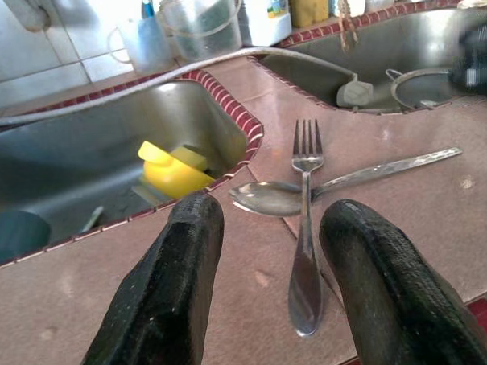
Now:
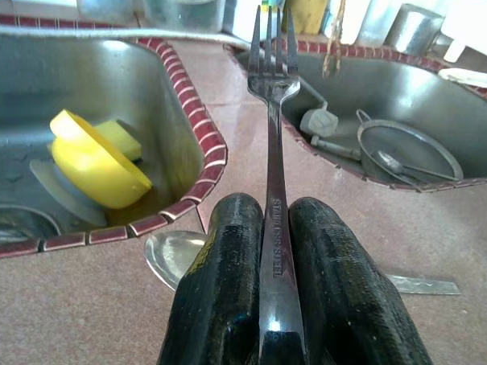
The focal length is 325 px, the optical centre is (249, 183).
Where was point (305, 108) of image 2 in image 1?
[337, 85]
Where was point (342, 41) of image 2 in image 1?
[352, 15]
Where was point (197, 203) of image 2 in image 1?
[247, 164]
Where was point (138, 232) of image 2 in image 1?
[210, 189]
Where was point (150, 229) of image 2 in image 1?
[218, 185]
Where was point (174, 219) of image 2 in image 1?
[233, 176]
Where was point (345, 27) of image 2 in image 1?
[351, 2]
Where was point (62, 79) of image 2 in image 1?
[137, 126]
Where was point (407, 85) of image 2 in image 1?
[432, 30]
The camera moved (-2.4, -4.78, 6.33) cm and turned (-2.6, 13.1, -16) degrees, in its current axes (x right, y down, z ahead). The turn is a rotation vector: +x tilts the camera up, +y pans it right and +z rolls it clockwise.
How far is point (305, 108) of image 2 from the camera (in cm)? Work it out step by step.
Same point in image 1: (337, 85)
Lens distortion: small
With the camera's turn undone = (337, 85) rotated by (2.6, -13.1, 16) degrees = (287, 91)
Shift in x = 287 − 305 = -18 px
Pixels from centre = 287 − 249 = 38 px
Depth = (focal length × move right − pixels from centre × move ahead) / shift = (325 × (-2.4) − 38 × 6.33) / (-18) = (-780 − 240.54) / (-18) = -1020.54 / (-18) = 56.7 cm
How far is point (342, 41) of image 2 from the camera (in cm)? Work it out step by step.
Same point in image 1: (352, 15)
Lens distortion: small
With the camera's turn undone = (352, 15) rotated by (2.6, -13.1, 16) degrees = (319, 31)
Shift in x = 319 − 342 = -23 px
Pixels from centre = 319 − 249 = 70 px
Depth = (focal length × move right − pixels from centre × move ahead) / shift = (325 × (-2.4) − 70 × 6.33) / (-23) = (-780 − 443.1) / (-23) = -1223.1 / (-23) = 53.2 cm
